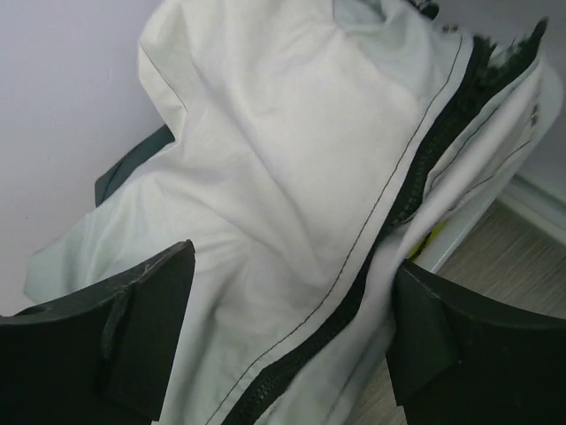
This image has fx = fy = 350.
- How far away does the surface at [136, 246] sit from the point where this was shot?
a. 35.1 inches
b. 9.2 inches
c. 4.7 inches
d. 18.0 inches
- b.
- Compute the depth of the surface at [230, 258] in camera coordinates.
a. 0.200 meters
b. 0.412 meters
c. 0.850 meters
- a.
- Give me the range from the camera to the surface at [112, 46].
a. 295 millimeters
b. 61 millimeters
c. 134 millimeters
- a.
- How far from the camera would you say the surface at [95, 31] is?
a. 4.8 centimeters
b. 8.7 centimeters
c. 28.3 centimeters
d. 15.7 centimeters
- c.
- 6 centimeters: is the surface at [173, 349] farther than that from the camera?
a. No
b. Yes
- b.
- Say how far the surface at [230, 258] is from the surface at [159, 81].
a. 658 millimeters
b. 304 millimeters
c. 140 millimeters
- c.
